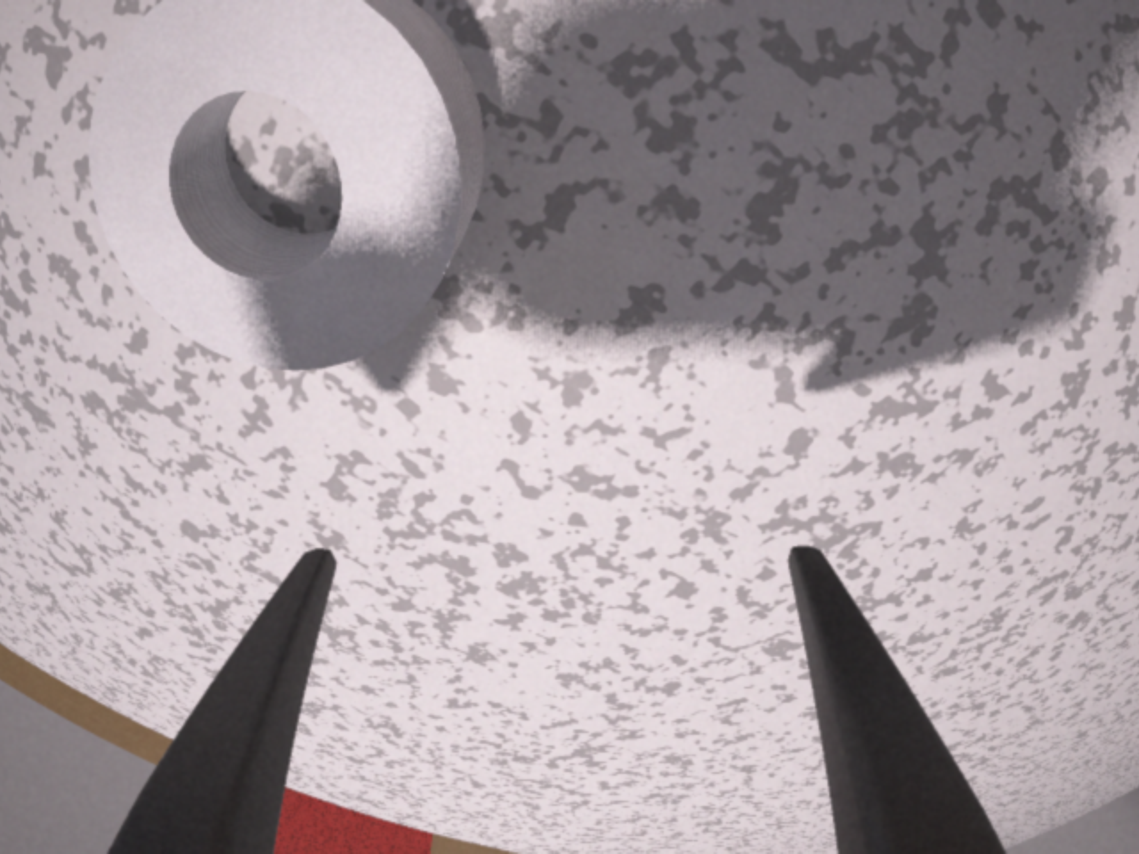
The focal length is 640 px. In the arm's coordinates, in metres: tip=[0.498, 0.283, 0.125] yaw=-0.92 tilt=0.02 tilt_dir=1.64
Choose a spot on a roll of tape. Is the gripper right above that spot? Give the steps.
Roll of tape: at (374, 128)
Spot straight below the gripper: (567, 420)
Gap right in the picture: about -0.024 m
Gap up in the picture: about 0.068 m
Picture right, in the arm's axes = (cos(yaw), sin(yaw)) = (cos(-0.92), sin(-0.92)) = (0.606, -0.796)
Picture up, in the arm's axes = (-sin(yaw), cos(yaw)) = (0.796, 0.606)
Move = gap right * picture right + gap up * picture up = -0.024 * (0.606, -0.796) + 0.068 * (0.796, 0.606) = (0.040, 0.060) m
Target = tip + move = (0.498, 0.283) + (0.040, 0.060) = (0.538, 0.343) m
Length of the move = sqrt(0.040^2 + 0.060^2) = 0.072 m
Lined up (within 0.02 m)? 0.072 >= 0.02, so no
